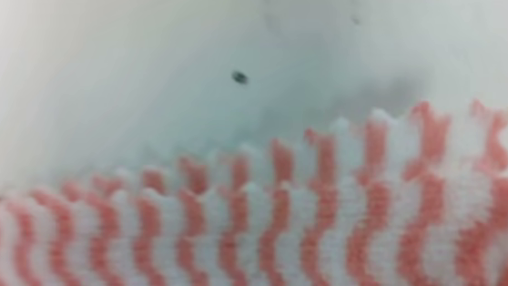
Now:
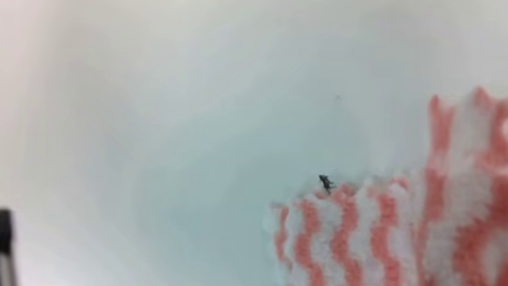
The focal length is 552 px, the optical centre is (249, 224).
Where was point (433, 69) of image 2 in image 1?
[61, 54]
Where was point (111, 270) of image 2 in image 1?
out of view
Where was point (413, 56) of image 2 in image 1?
[40, 40]
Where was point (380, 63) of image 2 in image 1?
[9, 50]
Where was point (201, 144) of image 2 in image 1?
out of view
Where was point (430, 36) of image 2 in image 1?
[53, 18]
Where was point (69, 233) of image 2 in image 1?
out of view
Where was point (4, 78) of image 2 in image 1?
out of view
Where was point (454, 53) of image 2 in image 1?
[78, 35]
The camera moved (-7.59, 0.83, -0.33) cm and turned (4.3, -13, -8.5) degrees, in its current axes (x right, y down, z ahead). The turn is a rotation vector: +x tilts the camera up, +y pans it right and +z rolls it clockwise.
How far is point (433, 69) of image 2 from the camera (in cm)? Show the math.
Match in image 1: (61, 54)
Lens distortion: small
Without the rotation = (61, 54) rotated by (-4.3, 13, 8.5) degrees = (217, 90)
Disparity in x = 217 − 433 = -216 px
Pixels from centre = 217 − 249 = -32 px
Depth = (focal length × move right − pixels from centre × move ahead) / disparity = (552 × (-7.59) − (-32) × (-0.33)) / (-216) = (-4189.68 − 10.56) / (-216) = -4200.24 / (-216) = 19.4 cm
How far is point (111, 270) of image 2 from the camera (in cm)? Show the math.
Match in image 1: out of view, so can't triangulate
Depth by eye ≈ 25.8 cm
